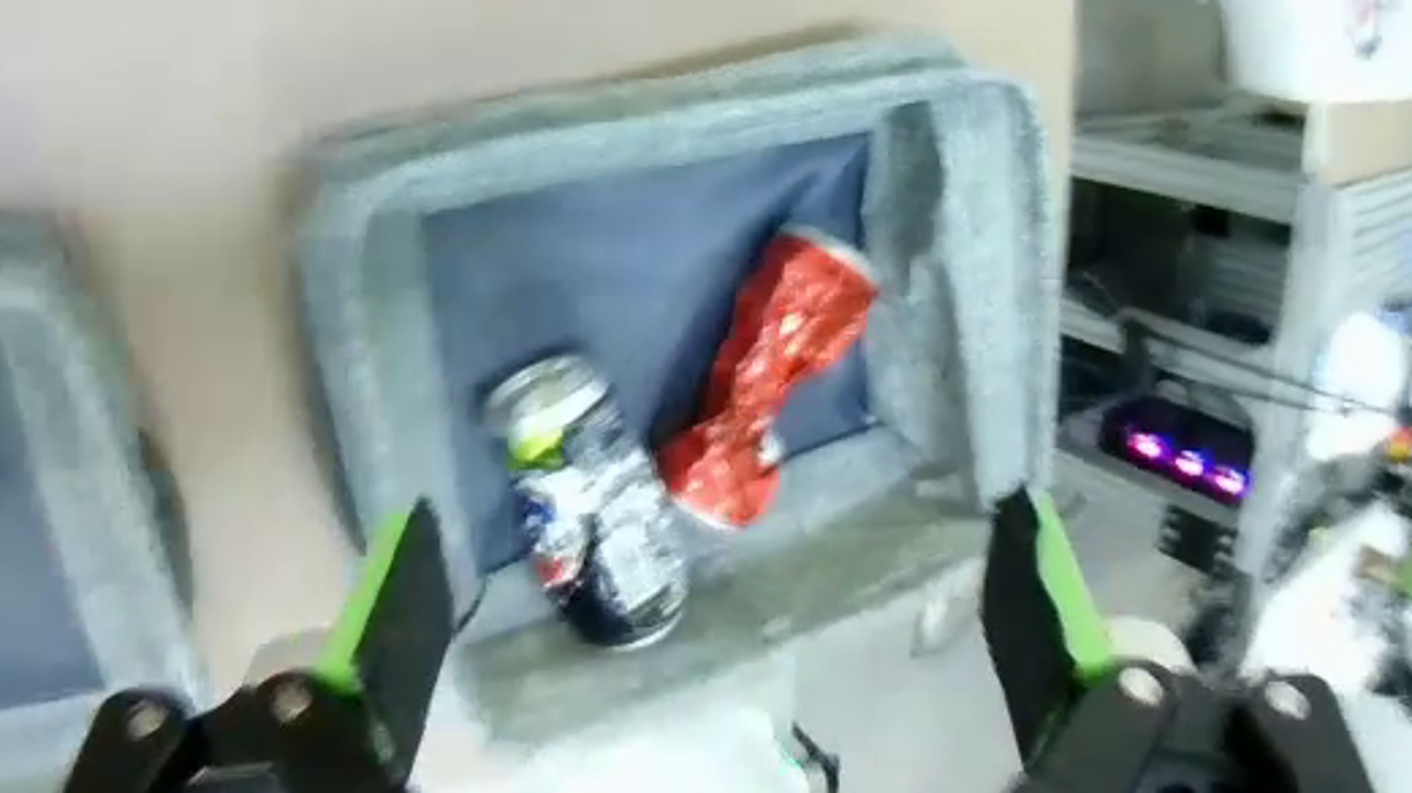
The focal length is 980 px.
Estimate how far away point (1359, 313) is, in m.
1.279
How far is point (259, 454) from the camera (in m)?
0.340
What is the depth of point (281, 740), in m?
0.088
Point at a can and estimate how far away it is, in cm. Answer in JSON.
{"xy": [590, 498], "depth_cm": 36.5}
